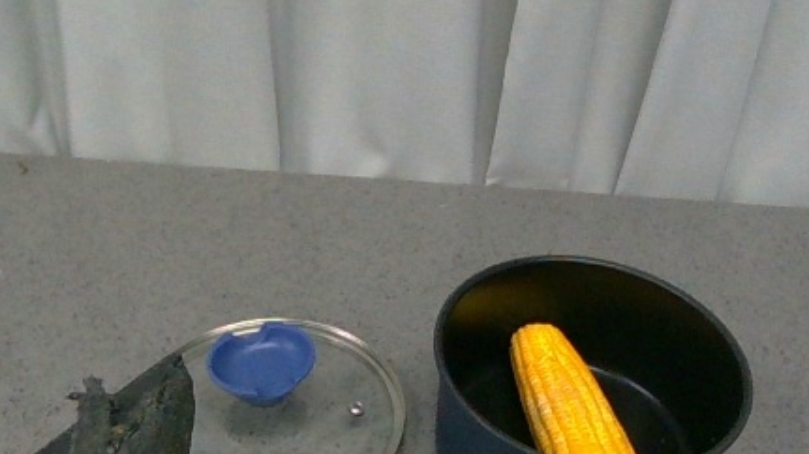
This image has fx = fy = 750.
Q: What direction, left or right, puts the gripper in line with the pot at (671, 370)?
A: Right.
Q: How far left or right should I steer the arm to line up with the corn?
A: Right: 6 cm.
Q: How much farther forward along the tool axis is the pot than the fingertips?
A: Approx. 28 cm.
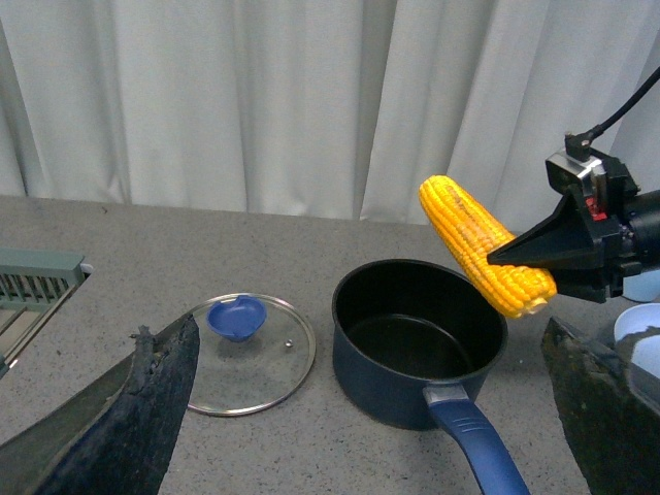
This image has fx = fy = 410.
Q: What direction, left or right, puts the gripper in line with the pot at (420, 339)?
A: Right.
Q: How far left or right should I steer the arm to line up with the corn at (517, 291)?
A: Right: 12 cm.
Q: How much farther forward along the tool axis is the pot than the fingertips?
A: Approx. 29 cm.
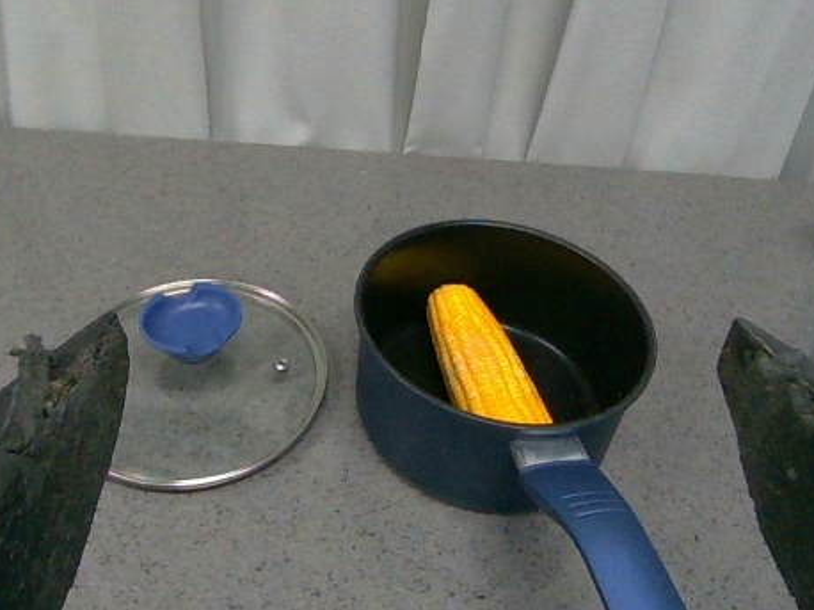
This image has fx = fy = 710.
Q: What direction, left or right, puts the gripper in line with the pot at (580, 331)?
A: Right.
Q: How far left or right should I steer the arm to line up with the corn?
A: Right: 6 cm.
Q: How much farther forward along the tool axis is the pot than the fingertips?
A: Approx. 28 cm.
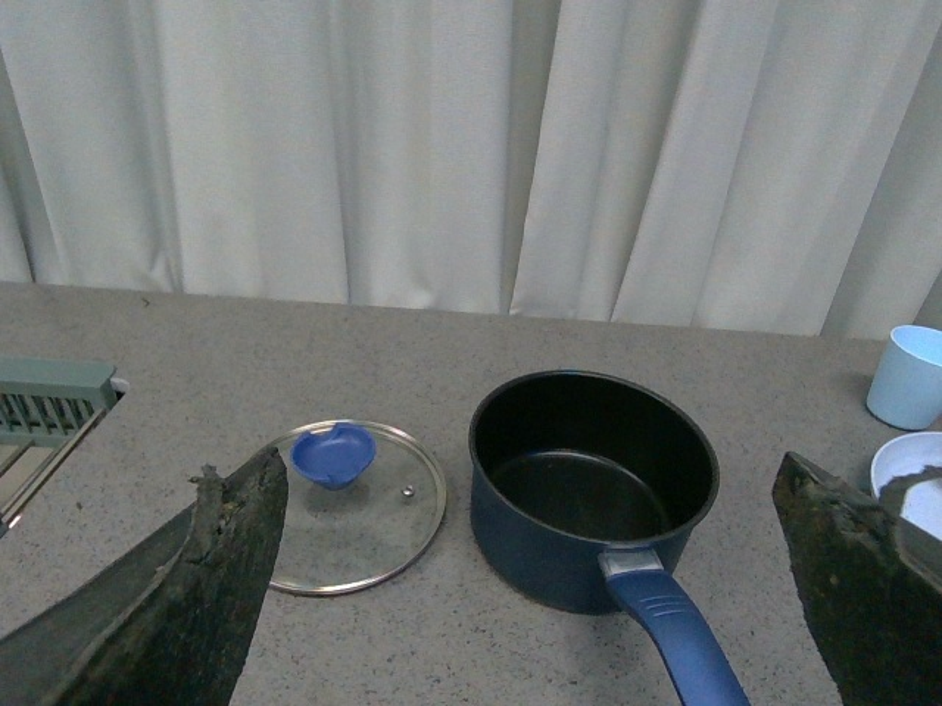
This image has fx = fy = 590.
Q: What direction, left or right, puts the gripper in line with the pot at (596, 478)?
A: Right.
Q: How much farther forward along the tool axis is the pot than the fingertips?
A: Approx. 29 cm.
